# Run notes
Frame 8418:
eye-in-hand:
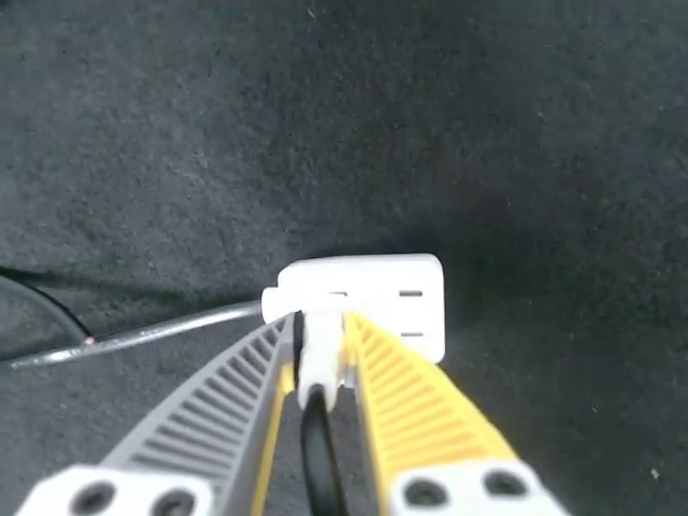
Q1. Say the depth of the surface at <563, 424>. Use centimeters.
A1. The camera sees the surface at <563, 424> at a depth of 16.2 cm.

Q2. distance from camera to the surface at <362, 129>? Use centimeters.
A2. Measured from the camera, the surface at <362, 129> is 15.4 cm away.

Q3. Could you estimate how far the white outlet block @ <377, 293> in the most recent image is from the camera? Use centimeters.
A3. From where the picture was taken, the white outlet block @ <377, 293> in the most recent image is about 14.2 cm away.

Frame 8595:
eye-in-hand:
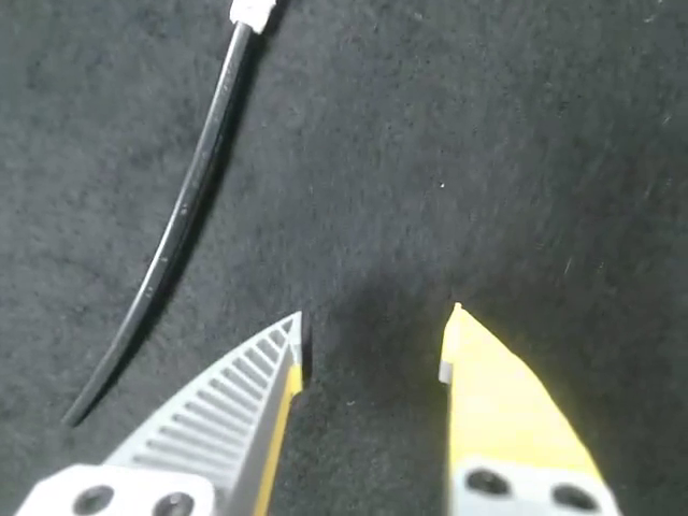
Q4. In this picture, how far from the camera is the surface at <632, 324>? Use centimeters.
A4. The surface at <632, 324> lies at roughly 15.2 cm from the camera.

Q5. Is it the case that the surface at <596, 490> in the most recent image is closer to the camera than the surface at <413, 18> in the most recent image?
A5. yes

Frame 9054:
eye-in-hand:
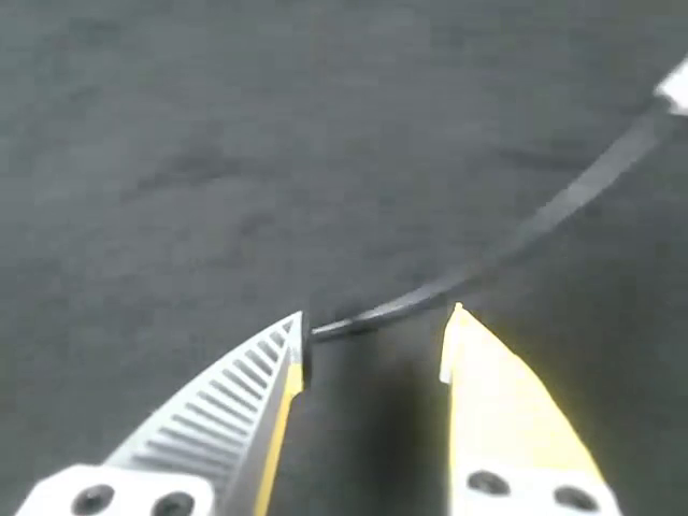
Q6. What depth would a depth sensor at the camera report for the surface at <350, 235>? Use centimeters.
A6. The surface at <350, 235> sits 14.7 cm from the camera.

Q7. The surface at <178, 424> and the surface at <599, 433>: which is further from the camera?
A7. Given the surface at <178, 424> and the surface at <599, 433>, the farther one from the lens is the surface at <599, 433>.

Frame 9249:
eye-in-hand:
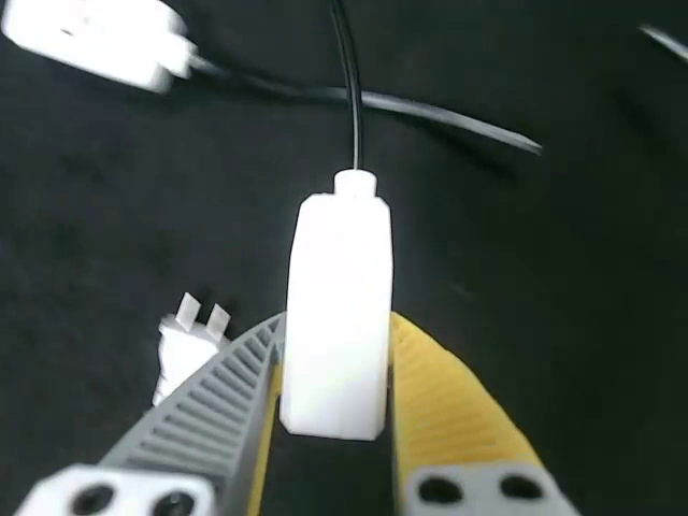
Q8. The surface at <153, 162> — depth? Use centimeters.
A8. Relative to the camera, the surface at <153, 162> sits at a depth of 18.5 cm.

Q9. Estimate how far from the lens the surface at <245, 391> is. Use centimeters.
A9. The camera is separated from the surface at <245, 391> by 9.9 cm.

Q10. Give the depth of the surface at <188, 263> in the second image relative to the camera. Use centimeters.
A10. The depth at the surface at <188, 263> in the second image is 14.8 cm.

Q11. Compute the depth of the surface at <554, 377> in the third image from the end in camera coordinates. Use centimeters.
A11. The surface at <554, 377> in the third image from the end sits 15.2 cm from the camera.

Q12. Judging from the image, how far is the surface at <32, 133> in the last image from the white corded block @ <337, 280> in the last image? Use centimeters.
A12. The real-world distance between the surface at <32, 133> in the last image and the white corded block @ <337, 280> in the last image is approximately 14.2 cm.

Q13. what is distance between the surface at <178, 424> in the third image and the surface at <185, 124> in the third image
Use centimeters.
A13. A straight line from the surface at <178, 424> in the third image to the surface at <185, 124> in the third image would be 9.1 cm long.

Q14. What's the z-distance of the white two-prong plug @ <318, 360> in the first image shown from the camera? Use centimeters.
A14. The depth at the white two-prong plug @ <318, 360> in the first image shown is 11.5 cm.

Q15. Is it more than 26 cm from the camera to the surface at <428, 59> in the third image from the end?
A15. no

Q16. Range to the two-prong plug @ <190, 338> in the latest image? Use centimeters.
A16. From the lens, the two-prong plug @ <190, 338> in the latest image is about 19.6 cm away.

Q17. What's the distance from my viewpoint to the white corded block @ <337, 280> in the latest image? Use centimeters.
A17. Relative to the camera, the white corded block @ <337, 280> in the latest image sits at a depth of 11.1 cm.

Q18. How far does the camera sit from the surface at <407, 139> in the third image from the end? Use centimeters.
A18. The surface at <407, 139> in the third image from the end appears at a camera distance of 14.7 cm.

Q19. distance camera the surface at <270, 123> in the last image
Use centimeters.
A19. Relative to the camera, the surface at <270, 123> in the last image sits at a depth of 18.4 cm.

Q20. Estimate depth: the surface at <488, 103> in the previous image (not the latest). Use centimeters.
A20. The range from the camera to the surface at <488, 103> in the previous image (not the latest) is 14.4 cm.

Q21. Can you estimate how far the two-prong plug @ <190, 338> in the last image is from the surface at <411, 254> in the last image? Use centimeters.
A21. The distance from the surface at <411, 254> in the last image to the two-prong plug @ <190, 338> in the last image is 9.5 cm.

